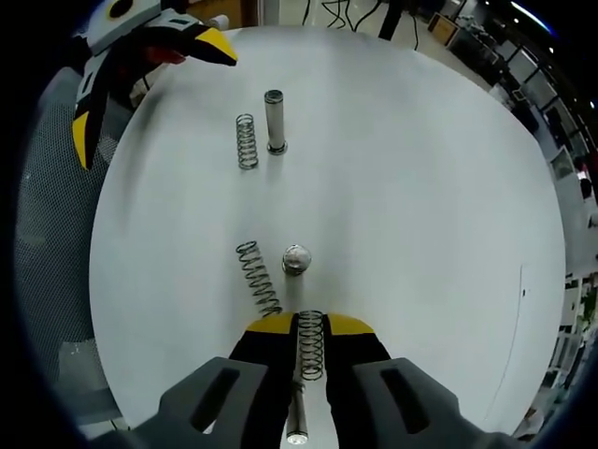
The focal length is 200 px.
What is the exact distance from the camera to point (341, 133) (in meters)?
0.17

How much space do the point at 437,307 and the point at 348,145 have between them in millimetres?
166

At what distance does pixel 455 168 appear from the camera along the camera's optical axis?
0.567 ft

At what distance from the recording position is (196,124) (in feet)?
0.51

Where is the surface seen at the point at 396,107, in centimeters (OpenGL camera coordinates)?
(10.6, 14.3, -18.3)

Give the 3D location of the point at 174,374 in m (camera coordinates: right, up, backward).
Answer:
(-0.114, -0.126, -0.106)

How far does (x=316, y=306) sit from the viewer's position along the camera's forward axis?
0.13 metres

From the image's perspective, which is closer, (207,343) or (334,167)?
(207,343)

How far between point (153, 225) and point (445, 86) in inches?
18.56

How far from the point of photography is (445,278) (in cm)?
14.4

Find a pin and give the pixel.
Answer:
[296,423]

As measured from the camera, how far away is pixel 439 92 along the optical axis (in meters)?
0.21

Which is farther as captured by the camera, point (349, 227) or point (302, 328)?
point (349, 227)

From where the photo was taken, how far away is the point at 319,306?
0.432 feet

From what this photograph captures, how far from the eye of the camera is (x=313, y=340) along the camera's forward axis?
125 millimetres

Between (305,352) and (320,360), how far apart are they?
1.4 centimetres

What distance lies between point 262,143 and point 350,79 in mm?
146
